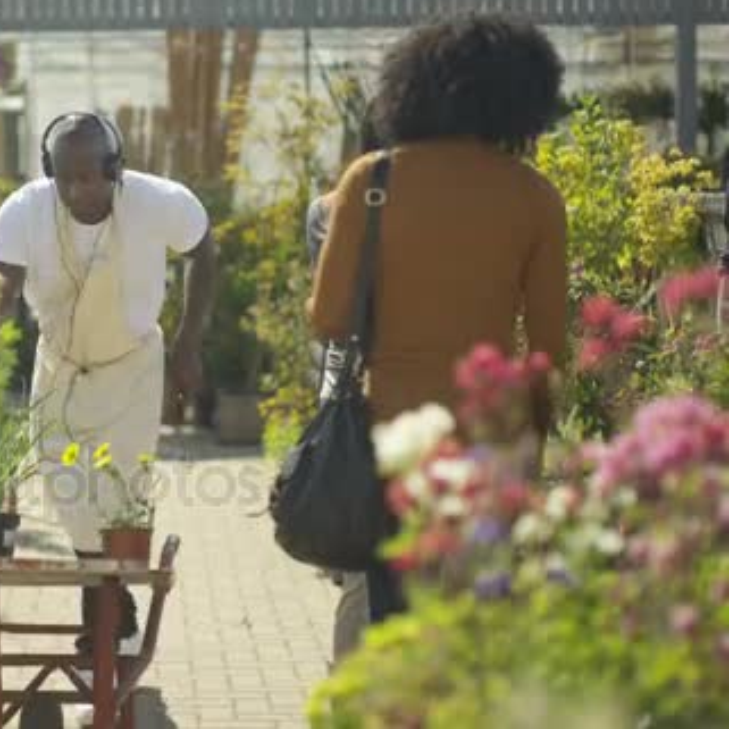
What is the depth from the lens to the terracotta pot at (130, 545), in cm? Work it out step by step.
Opposite edges: (103, 545), (151, 545)
Actual span across the view ≈ 12.6 cm
Span in the image = 151 - 103 = 48 px
Focal length ≈ 2710 px
Depth = focal length * actual span / span in the image = 2710 * 12.6 / 48 = 711.4 cm
